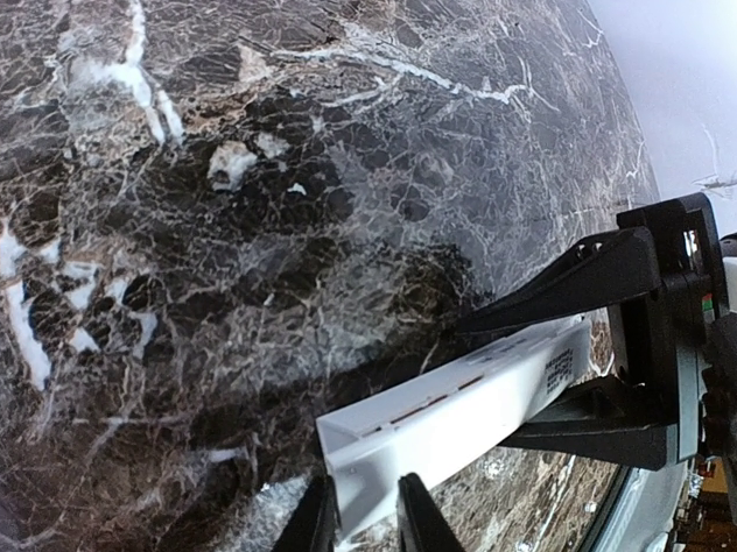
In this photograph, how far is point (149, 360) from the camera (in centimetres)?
8.9

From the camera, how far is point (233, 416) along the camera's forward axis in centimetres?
10.1

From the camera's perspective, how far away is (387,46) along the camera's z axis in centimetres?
15.3

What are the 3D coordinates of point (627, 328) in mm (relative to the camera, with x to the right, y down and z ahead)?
(113, 23, 148)

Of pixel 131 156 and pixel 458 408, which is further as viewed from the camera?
pixel 458 408

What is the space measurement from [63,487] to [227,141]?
0.347ft

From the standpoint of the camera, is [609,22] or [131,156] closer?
[131,156]

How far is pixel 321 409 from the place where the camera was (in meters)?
0.118

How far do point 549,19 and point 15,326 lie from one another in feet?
1.387

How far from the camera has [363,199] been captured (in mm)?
136

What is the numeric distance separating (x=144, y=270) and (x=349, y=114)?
88 millimetres

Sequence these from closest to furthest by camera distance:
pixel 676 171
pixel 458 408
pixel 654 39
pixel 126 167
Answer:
pixel 126 167 < pixel 458 408 < pixel 654 39 < pixel 676 171

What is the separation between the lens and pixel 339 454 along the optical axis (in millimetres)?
93

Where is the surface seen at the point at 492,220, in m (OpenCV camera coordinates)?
(0.059, -0.026, 0.183)

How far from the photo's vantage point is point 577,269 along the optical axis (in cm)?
12.0

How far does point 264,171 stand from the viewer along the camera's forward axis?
4.48 inches

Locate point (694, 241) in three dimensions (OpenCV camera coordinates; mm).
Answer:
(112, -12, 106)

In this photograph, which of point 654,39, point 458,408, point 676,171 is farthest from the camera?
point 676,171

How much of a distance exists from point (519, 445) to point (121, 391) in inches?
5.34

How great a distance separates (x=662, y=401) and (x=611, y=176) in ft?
0.918

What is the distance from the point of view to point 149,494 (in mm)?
83

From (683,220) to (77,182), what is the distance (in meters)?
0.183

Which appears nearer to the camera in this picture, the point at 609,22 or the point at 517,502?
the point at 517,502
